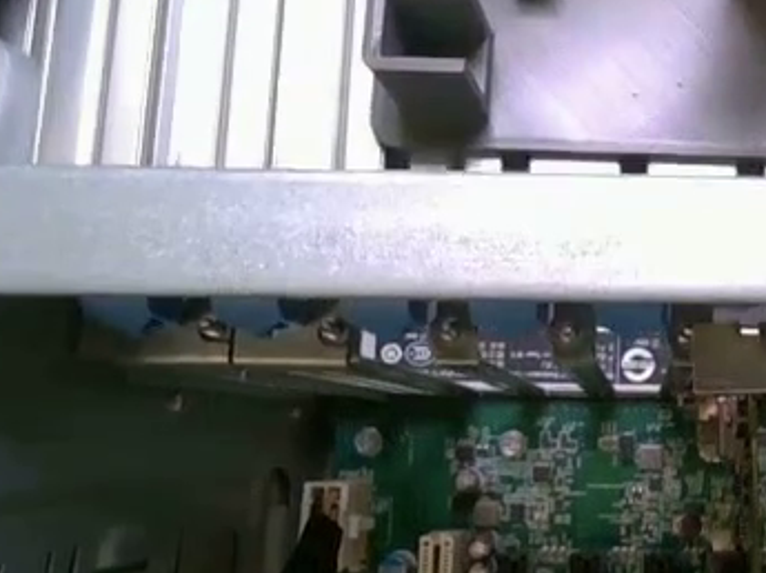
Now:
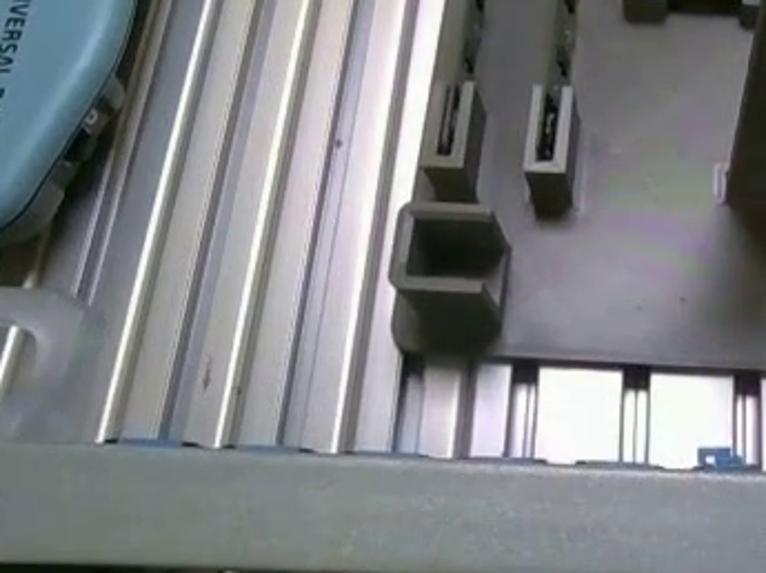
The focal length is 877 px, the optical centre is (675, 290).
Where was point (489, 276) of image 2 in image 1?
[471, 59]
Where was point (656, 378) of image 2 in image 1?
[654, 169]
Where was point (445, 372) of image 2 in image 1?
[430, 167]
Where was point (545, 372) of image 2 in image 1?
[537, 164]
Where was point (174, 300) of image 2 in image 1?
[132, 99]
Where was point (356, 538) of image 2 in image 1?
[342, 257]
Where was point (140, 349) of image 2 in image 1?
[102, 152]
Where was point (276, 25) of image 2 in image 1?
out of view
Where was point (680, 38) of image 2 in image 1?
out of view
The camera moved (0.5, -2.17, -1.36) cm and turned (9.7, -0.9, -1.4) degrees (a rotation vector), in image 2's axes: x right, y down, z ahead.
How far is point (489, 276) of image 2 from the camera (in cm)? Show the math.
Same point in image 1: (471, 59)
Lens distortion: small
Without the rotation = (471, 59) rotated by (-9.7, 0.9, 1.4) degrees = (495, 208)
Shift in y = 208 - 276 = -68 px
Pixels from centre = 208 - 290 = -82 px
Depth = (focal length × move down - pixels from centre × move ahead) / shift = (877 × (-2.17) - (-82) × (-1.36)) / (-68) = (-1903.09 - 111.52) / (-68) = -2014.61 / (-68) = 29.6 cm
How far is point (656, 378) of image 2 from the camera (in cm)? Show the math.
Same point in image 1: (654, 169)
Lens distortion: small
Without the rotation = (654, 169) rotated by (-9.7, 0.9, 1.4) degrees = (669, 318)
Shift in y = 318 - 378 = -60 px
Pixels from centre = 318 - 290 = 28 px
Depth = (focal length × move down - pixels from centre × move ahead) / shift = (877 × (-2.17) - 28 × (-1.36)) / (-60) = (-1903.09 - (-38.08)) / (-60) = -1865.01 / (-60) = 31.1 cm
